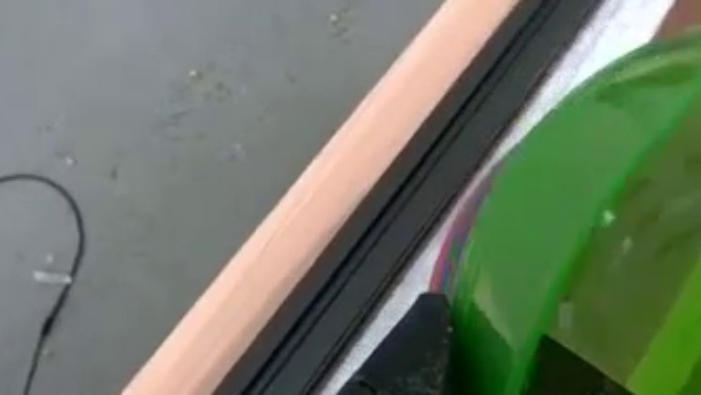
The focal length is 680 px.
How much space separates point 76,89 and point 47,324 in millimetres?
419

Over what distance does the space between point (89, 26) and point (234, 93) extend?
32.1cm

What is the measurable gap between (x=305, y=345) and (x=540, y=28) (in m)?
0.13

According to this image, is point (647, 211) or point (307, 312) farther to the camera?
point (307, 312)

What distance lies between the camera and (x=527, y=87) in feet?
0.73

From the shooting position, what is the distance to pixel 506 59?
225mm

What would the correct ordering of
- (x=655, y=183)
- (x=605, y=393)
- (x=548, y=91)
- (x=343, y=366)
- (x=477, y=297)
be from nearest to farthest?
(x=605, y=393) → (x=477, y=297) → (x=655, y=183) → (x=343, y=366) → (x=548, y=91)

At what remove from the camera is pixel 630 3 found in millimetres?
240

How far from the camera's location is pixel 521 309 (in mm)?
81

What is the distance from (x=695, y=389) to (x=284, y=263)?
0.383ft

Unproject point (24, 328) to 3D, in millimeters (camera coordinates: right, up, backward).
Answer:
(-500, -202, -1072)

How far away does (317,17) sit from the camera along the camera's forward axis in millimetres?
1244

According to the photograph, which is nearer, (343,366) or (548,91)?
(343,366)

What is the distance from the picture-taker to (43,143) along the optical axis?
3.929 feet

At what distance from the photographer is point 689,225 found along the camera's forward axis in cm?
12.3

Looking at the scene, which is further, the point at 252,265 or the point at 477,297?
the point at 252,265

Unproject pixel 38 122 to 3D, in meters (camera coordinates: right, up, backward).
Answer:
(-0.539, 0.129, -1.216)

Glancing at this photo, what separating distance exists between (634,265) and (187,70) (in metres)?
1.18

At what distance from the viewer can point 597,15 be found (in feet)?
0.78

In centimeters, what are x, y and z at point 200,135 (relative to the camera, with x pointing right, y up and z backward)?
(-25.2, 10.5, -117.4)

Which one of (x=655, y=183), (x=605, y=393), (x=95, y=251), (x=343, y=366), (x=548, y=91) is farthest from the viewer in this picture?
(x=95, y=251)

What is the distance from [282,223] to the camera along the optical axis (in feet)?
0.70

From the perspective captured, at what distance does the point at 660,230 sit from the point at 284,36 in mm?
1166
